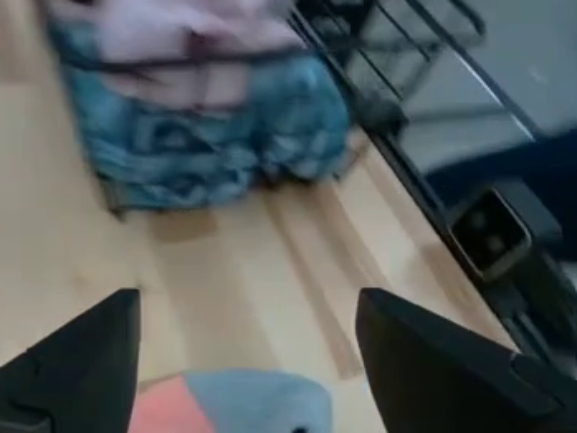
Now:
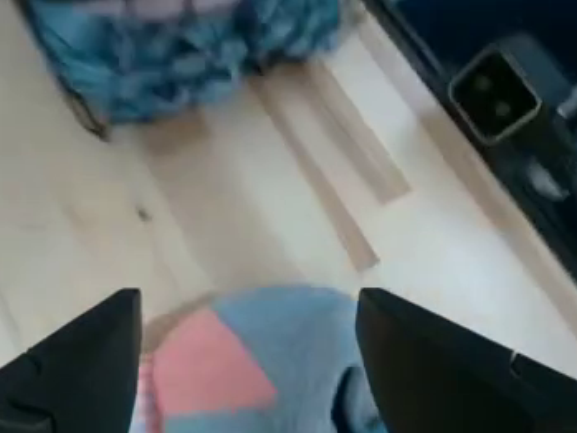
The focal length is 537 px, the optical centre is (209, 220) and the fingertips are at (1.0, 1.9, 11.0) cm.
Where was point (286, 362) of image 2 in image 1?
out of view
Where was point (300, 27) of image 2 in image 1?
[306, 146]
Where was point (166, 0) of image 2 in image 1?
[176, 87]
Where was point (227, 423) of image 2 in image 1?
out of view
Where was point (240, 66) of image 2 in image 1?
[249, 174]
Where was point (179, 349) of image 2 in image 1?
[146, 413]
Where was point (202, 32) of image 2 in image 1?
[214, 132]
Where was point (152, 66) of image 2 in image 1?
[164, 155]
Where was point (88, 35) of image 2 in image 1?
[115, 119]
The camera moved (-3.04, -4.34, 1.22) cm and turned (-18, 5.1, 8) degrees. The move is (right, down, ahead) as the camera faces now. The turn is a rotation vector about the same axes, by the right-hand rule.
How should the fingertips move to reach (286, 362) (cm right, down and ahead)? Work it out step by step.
Same point in image 1: out of view, so can't triangulate
Estimated depth ≈ 22.7 cm
Right of the camera = (x - centre x) · depth / focal length = (286 - 209) · 22.7 / 537 = 3.3 cm
Down from the camera = (y - centre y) · depth / focal length = (362 - 220) · 22.7 / 537 = 6.0 cm
From the fingertips = (right, down, depth) - fingertips = (3.3, 6.0, 22.7) - (1.0, 1.9, 11.0) = (2.3, 4.1, 11.7) cm
Between the fingers? no
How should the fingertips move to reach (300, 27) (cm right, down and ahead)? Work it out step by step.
Same point in image 1: (306, 146)
Lens distortion: small
Without the rotation = (306, 146) rotated by (18, -5.1, -8) degrees = (240, -49)
Parallax in y = -49 - 27 = -76 px
Pixels from centre = -49 - 220 = -269 px
Depth = (focal length · move down - pixels from centre · move ahead) / parallax = (537 · (-4.34) - (-269) · 1.22) / (-76) = (-2330.58 - (-328.18)) / (-76) = -2002.4 / (-76) = 26.3 cm
Right of the camera = (x - centre x) · depth / focal length = (300 - 209) · 26.3 / 537 = 4.5 cm
Down from the camera = (y - centre y) · depth / focal length = (27 - 220) · 26.3 / 537 = -9.5 cm
From the fingertips = (right, down, depth) - fingertips = (4.5, -9.5, 26.3) - (1.0, 1.9, 11.0) = (3.5, -11.4, 15.3) cm
Between the fingers? no
